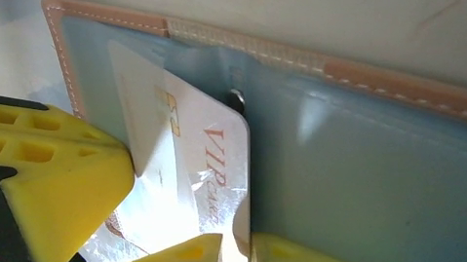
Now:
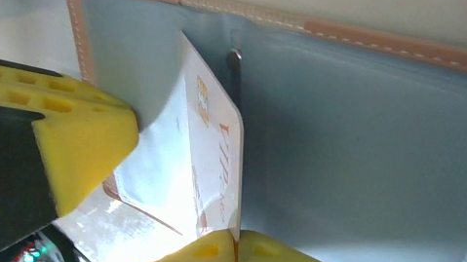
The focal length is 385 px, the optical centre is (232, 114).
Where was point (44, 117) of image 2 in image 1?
[16, 173]
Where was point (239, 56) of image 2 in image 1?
[241, 99]
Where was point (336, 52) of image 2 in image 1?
[368, 106]
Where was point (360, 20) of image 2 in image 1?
[400, 68]
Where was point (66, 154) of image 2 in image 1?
[45, 210]
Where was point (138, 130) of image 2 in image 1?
[134, 171]
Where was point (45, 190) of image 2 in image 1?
[22, 251]
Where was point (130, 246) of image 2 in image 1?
out of view
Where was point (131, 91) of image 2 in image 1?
[123, 125]
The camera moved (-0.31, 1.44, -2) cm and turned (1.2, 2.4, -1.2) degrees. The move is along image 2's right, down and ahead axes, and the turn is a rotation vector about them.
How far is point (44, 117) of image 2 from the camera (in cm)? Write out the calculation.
In image 1: (16, 173)
Lens distortion: small
Corrected for the turn = (16, 173) rotated by (-1.2, -2.4, 1.2) degrees = (-8, 178)
Parallax in y = 178 - 117 = 61 px
Pixels from centre = 178 - 114 = 64 px
Depth = (focal length * move down - pixels from centre * move ahead) / parallax = (385 * 1.44 - 64 * (-2)) / 61 = (554.4 - (-128)) / 61 = 682.4 / 61 = 11.2 cm
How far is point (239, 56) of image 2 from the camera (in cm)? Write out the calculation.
In image 1: (241, 99)
Lens distortion: small
Corrected for the turn = (241, 99) rotated by (-1.2, -2.4, 1.2) degrees = (225, 107)
Parallax in y = 107 - 56 = 51 px
Pixels from centre = 107 - 114 = -7 px
Depth = (focal length * move down - pixels from centre * move ahead) / parallax = (385 * 1.44 - (-7) * (-2)) / 51 = (554.4 - 14) / 51 = 540.4 / 51 = 10.6 cm
